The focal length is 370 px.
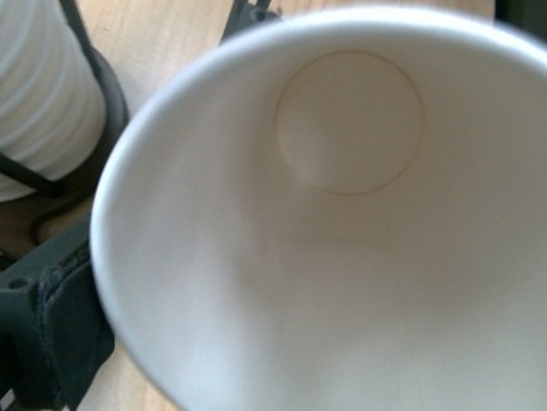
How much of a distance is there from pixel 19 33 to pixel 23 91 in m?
0.02

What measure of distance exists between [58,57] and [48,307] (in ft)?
0.39

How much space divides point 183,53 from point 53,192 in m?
0.10

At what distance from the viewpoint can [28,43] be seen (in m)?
0.12

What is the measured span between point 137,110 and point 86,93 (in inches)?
1.62

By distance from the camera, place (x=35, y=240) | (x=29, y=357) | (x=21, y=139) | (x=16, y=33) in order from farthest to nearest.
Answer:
(x=35, y=240), (x=21, y=139), (x=16, y=33), (x=29, y=357)

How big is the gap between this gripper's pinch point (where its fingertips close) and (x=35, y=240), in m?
0.14

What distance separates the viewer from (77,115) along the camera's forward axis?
0.16 m

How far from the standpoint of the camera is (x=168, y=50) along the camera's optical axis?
0.703ft

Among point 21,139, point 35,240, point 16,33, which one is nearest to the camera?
point 16,33

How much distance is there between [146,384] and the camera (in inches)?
6.73

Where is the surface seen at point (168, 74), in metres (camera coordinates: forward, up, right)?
(0.211, 0.073, -0.059)

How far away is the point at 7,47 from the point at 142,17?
12.3 centimetres

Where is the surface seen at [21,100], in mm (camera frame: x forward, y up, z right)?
(125, 35, -82)

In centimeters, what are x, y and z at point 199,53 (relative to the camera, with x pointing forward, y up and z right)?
(21.7, 8.8, -4.3)

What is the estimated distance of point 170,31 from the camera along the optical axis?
21.7 cm

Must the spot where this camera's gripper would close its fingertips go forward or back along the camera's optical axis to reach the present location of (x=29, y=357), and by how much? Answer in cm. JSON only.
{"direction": "back", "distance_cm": 6.3}

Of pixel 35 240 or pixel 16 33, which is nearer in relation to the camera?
pixel 16 33

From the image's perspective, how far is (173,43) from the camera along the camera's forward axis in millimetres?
216

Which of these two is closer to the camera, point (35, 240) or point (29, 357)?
point (29, 357)

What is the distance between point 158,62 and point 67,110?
7.7 cm

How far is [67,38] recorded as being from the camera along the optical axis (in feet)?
0.47

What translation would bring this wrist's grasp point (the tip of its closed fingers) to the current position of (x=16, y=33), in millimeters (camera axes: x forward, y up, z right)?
(-1, 58, -91)

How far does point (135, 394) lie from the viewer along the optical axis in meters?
0.17

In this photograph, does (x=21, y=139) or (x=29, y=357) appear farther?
(x=21, y=139)

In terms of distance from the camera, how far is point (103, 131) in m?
0.18
